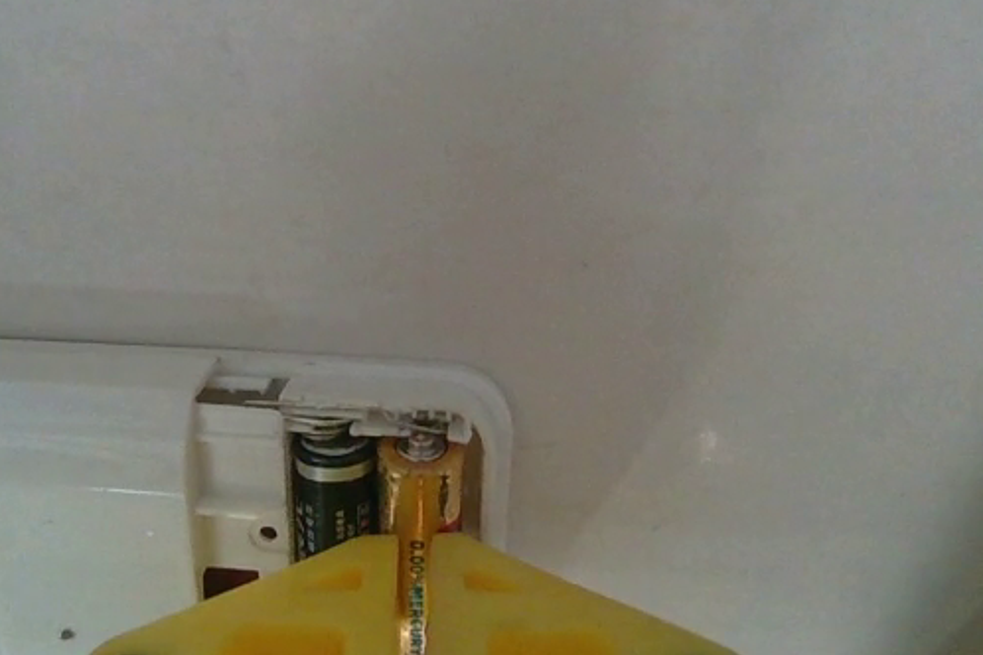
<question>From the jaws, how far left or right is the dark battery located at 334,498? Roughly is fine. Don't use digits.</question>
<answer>nine millimetres to the left</answer>
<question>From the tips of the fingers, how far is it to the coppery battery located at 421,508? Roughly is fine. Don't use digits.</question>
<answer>eleven millimetres</answer>
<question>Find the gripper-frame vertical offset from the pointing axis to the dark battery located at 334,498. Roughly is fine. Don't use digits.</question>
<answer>twelve millimetres up</answer>
